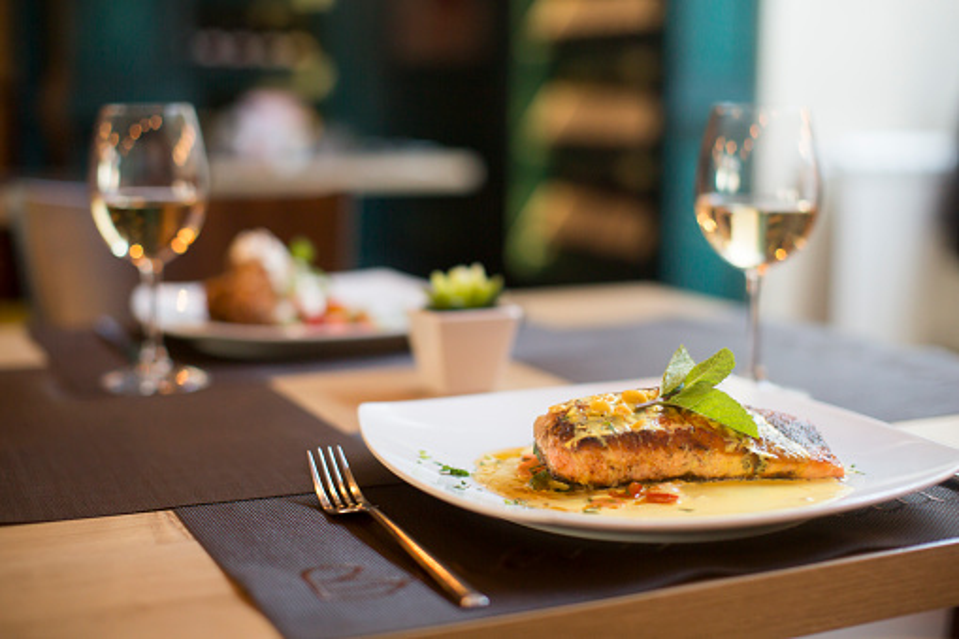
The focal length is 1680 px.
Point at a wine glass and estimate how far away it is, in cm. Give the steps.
Location: (149, 217)
Endpoints: (146, 104), (153, 391)
Apparent size = √((153 − 146)² + (391 − 104)²) = 287 px
True size ≈ 20.1 cm
Distance from the camera = focal length × true size ÷ apparent size = 1680 × 20.1 ÷ 287 = 117.7 cm
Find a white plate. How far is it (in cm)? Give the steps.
Location: (294, 338)
Endpoints: (136, 315), (422, 300)
Apparent size = √((422 − 136)² + (315 − 300)²) = 286 px
True size ≈ 22.9 cm
Distance from the camera = focal length × true size ÷ apparent size = 1680 × 22.9 ÷ 286 = 134.5 cm
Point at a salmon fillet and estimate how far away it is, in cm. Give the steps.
Location: (673, 442)
Endpoints: (534, 434), (835, 457)
Apparent size = √((835 − 534)² + (457 − 434)²) = 302 px
True size ≈ 15.5 cm
Distance from the camera = focal length × true size ÷ apparent size = 1680 × 15.5 ÷ 302 = 86.2 cm
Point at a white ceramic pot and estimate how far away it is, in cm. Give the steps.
Location: (462, 347)
Endpoints: (413, 357), (515, 334)
Apparent size = √((515 − 413)² + (357 − 334)²) = 105 px
True size ≈ 7.2 cm
Distance from the camera = focal length × true size ÷ apparent size = 1680 × 7.2 ÷ 105 = 115.2 cm
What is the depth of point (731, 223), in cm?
112.3
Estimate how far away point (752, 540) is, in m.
0.849
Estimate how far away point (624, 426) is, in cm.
86.4
